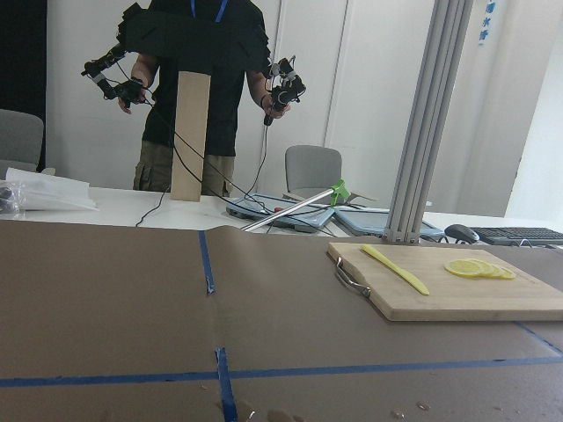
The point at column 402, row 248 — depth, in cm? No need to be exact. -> 74 cm.
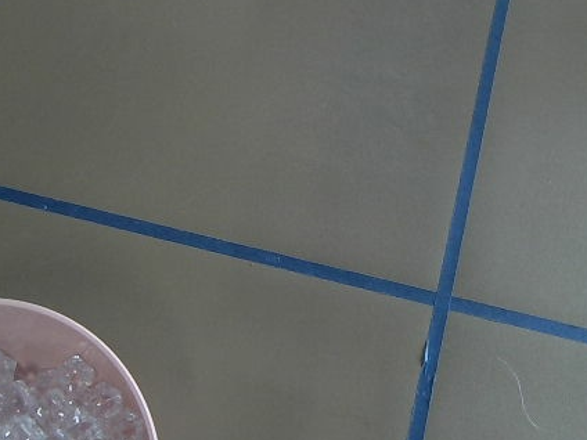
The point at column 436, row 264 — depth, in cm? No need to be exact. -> 45 cm.
